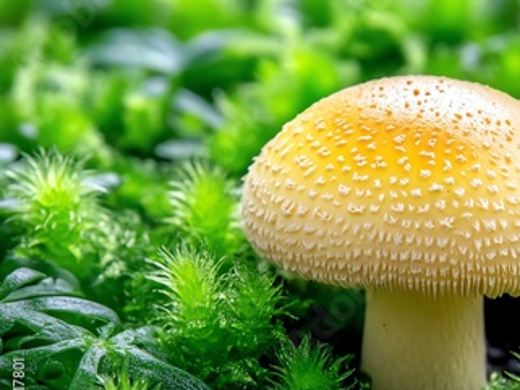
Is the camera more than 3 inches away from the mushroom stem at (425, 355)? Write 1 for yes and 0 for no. 1
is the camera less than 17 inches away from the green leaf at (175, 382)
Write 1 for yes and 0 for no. 1
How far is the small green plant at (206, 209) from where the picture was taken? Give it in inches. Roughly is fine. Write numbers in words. Nine inches
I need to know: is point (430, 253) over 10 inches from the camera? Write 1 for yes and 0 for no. 0
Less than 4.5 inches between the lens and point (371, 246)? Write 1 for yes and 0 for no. 0
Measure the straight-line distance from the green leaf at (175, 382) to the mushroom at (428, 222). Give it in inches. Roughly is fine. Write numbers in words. Two inches
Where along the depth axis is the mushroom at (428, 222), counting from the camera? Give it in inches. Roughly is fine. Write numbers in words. Seven inches
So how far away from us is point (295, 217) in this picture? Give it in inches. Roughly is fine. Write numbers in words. Seven inches
